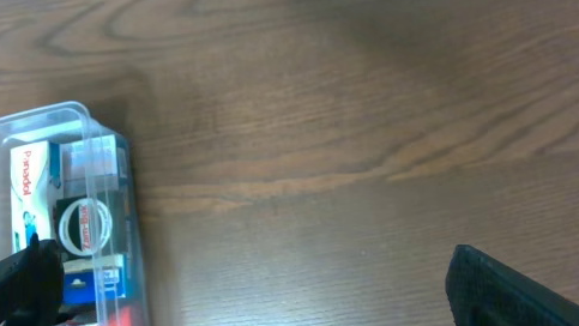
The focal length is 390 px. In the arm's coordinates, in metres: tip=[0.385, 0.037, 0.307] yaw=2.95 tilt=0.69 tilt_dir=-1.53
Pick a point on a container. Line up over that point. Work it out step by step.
Container: pixel (104, 282)
Spot straight below the gripper: (314, 238)
Gap right in the picture ≈ -0.210 m
Gap up in the picture ≈ -0.044 m
Picture right, in the arm's axes = (cos(yaw), sin(yaw)) = (cos(2.95), sin(2.95)) = (-0.982, 0.190)
Picture up, in the arm's axes = (-sin(yaw), cos(yaw)) = (-0.190, -0.982)
Move = gap right × picture right + gap up × picture up = -0.210 × (-0.982, 0.190) + (-0.044) × (-0.190, -0.982) = (0.215, 0.003) m
Target = tip + move = (0.385, 0.037) + (0.215, 0.003) = (0.600, 0.040) m
Length of the move = √(0.215² + 0.003²) = 0.215 m
Lined up before the move (within 0.02 m)? 0.215 ≥ 0.02, so no
